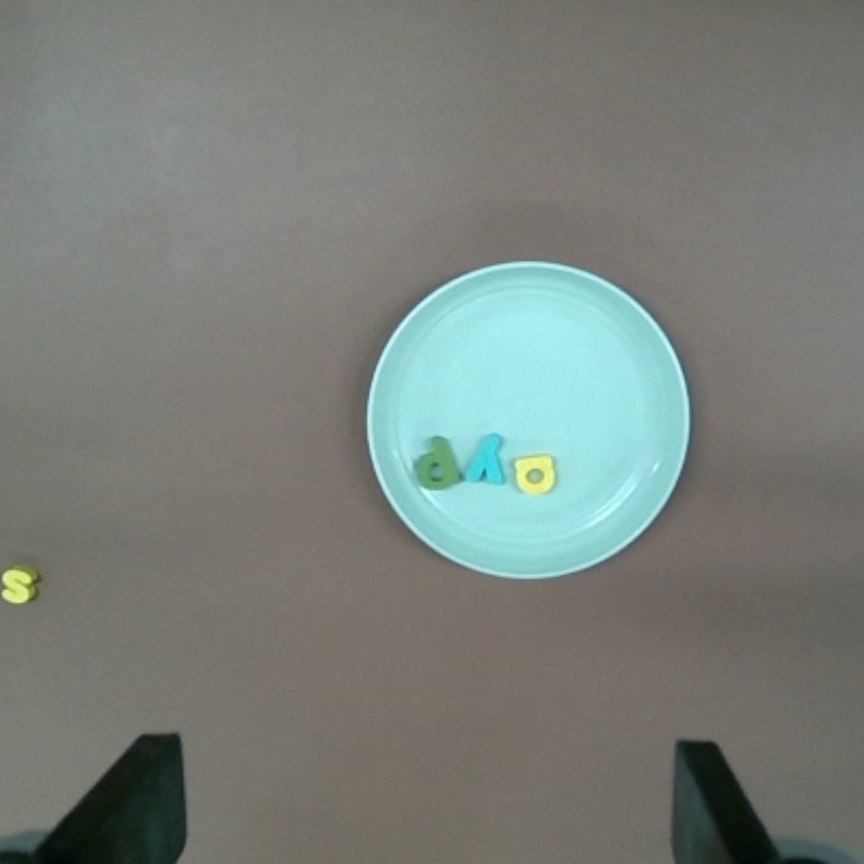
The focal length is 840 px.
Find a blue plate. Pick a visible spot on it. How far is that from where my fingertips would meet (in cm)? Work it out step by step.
Where the fingertips would meet: at (436, 759), depth: about 16.4 cm
Blue plate: at (525, 353), depth: about 52.4 cm
Ahead = object depth - fingertip depth = 52.4 - 16.4 = 36.0 cm
Right of the fingertips: about 3.2 cm
Down from the fingertips: about -12.3 cm
Distance = sqrt(ahead^2 + right^2 + down^2) = sqrt(36.0^2 + 3.2^2 + (-12.3)^2) = 38.2 cm
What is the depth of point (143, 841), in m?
0.13
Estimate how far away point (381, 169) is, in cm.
51.0
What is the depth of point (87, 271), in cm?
53.0
